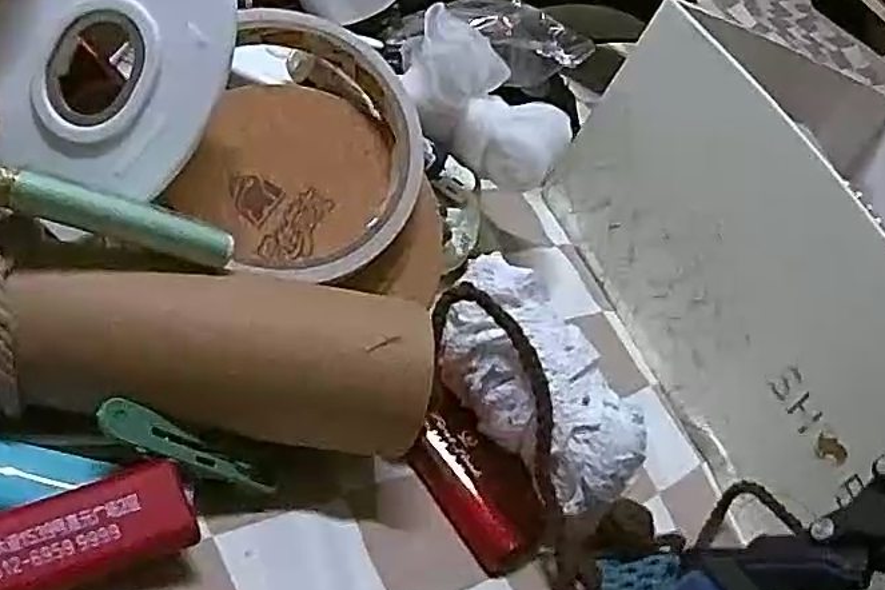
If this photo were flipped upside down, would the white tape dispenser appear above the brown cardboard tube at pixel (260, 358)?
No
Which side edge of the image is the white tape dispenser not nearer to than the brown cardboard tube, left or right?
Right
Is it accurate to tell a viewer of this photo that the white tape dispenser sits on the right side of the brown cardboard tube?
No
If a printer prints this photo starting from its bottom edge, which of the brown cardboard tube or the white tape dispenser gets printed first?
The brown cardboard tube
